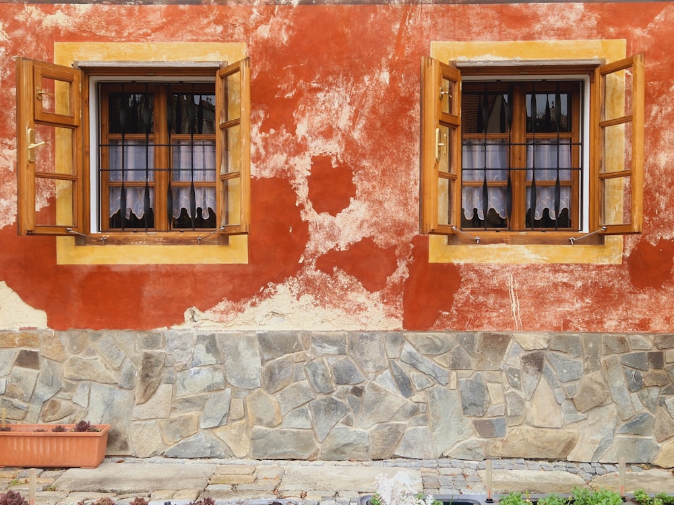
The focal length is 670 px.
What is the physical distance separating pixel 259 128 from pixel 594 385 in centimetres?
325

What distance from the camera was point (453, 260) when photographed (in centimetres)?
522

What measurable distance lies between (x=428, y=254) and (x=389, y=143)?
0.92 m

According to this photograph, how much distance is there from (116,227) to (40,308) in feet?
2.79

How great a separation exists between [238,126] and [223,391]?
2.03m

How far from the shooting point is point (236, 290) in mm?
5234

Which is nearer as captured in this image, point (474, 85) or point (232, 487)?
point (232, 487)

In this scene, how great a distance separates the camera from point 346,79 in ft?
17.2

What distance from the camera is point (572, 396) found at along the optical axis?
204 inches

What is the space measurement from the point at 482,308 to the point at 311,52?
239cm

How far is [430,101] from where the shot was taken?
4.85 meters

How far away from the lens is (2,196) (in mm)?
5207

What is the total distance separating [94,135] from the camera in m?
5.35

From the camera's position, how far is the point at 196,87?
548 cm

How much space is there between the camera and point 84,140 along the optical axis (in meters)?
5.26

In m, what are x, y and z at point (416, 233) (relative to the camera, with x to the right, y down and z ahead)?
(0.61, -0.14, 5.23)

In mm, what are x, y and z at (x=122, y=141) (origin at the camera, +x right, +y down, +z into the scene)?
(-1729, -899, 5438)

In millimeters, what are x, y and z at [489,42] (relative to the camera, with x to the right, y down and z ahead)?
(1172, -1612, 5184)

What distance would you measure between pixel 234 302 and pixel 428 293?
1.50 meters
